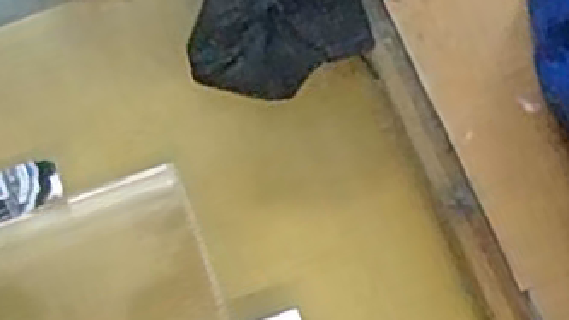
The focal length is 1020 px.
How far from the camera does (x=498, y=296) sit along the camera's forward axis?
0.49 m

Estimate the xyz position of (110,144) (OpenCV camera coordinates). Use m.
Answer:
(-0.095, -0.008, 0.553)

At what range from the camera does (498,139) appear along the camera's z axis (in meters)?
0.52

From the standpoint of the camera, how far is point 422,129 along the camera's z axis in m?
0.52

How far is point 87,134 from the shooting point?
55.3cm

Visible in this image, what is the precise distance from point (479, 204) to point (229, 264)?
0.428ft

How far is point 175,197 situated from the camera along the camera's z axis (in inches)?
19.80

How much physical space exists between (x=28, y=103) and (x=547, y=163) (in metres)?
0.28

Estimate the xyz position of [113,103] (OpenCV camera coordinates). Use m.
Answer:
(-0.094, -0.031, 0.557)

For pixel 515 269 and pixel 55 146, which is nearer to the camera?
pixel 515 269

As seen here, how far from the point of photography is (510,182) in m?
0.51

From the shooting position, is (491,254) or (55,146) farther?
(55,146)

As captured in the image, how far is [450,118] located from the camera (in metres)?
0.52

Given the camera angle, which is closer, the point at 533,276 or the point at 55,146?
the point at 533,276

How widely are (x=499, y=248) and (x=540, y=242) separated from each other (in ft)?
0.06

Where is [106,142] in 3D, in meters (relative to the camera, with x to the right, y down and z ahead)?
(-0.097, -0.009, 0.553)

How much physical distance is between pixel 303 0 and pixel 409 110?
3.03 inches

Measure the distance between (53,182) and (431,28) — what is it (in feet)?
0.68

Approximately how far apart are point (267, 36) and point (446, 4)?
98mm

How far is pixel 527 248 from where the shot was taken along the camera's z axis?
0.50 metres

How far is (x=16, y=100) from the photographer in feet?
1.81
